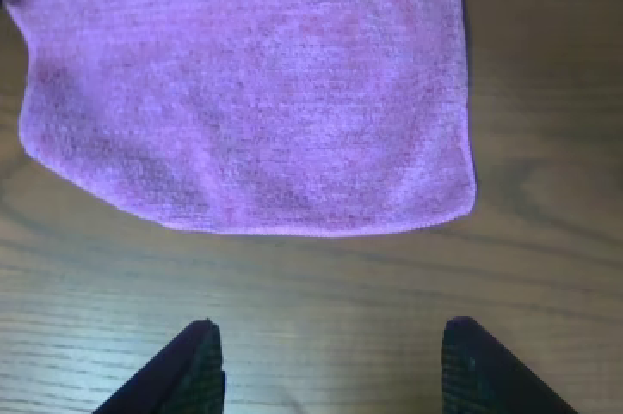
TCP advance needed to reach the cloth near (236, 12) = 304mm
tool-frame up/down offset to the cloth near (236, 12) = up: 4mm
